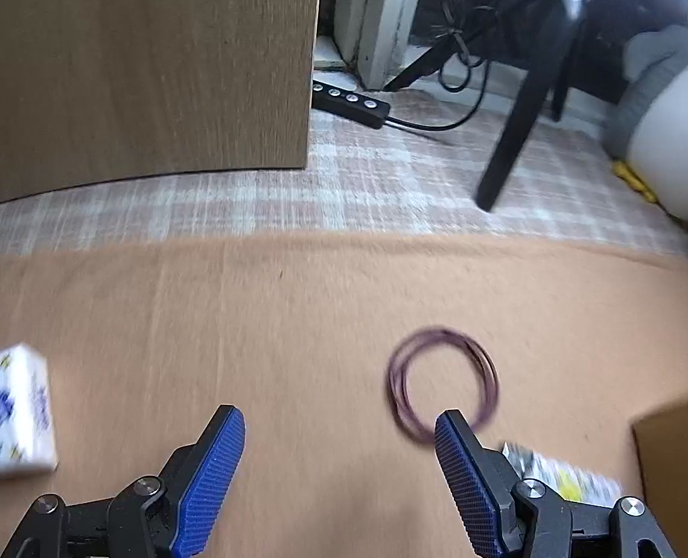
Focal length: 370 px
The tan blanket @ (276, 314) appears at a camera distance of 17.9 centimeters.
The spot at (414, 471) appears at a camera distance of 14.8 centimeters.
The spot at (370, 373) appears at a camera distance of 16.9 centimeters.
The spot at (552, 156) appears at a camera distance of 28.9 centimeters.
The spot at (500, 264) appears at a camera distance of 21.1 centimeters.
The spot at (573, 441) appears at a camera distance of 16.0 centimeters.
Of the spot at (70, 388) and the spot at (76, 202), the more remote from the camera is the spot at (76, 202).
